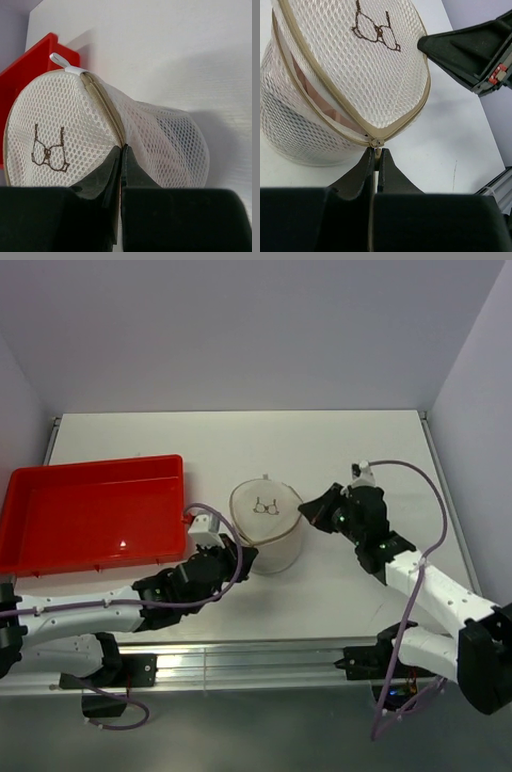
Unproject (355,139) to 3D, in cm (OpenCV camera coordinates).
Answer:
(-2.0, 0.9, 13.7)

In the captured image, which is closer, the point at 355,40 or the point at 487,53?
the point at 355,40

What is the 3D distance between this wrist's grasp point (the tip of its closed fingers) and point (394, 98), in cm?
4.2

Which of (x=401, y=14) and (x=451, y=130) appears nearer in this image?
(x=401, y=14)

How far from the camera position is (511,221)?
0.330m

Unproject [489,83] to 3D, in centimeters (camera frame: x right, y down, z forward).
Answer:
(10.2, -4.2, 20.1)

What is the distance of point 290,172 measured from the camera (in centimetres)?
25.0

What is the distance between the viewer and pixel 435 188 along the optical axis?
1.279 ft

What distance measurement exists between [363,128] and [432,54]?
0.138m

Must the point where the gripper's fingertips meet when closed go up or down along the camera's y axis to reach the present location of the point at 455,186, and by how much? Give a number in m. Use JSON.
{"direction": "down", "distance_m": 0.107}

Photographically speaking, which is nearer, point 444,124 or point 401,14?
point 401,14

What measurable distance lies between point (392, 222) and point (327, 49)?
123 mm

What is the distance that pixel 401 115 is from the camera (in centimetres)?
15.4

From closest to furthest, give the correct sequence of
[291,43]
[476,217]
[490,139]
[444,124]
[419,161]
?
[476,217] → [291,43] → [419,161] → [444,124] → [490,139]

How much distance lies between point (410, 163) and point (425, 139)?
68mm

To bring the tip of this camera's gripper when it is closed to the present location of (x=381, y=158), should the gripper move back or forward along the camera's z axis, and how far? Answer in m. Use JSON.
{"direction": "back", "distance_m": 0.029}

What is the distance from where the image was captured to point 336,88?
12.7 cm

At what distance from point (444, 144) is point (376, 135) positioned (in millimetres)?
340

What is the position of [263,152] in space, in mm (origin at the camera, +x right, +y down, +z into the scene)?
(-143, 31, 238)

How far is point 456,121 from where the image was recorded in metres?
0.502

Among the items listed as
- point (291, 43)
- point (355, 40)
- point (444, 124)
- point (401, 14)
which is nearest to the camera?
point (291, 43)

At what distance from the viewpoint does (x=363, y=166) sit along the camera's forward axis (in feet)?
0.344

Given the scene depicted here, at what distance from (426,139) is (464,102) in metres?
0.209

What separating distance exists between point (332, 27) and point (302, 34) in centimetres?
2.2

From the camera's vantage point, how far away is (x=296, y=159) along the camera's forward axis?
0.251 meters

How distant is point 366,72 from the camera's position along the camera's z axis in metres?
0.146

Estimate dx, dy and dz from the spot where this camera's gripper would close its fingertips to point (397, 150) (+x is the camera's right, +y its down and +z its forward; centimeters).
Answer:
(2.5, 2.5, 21.2)
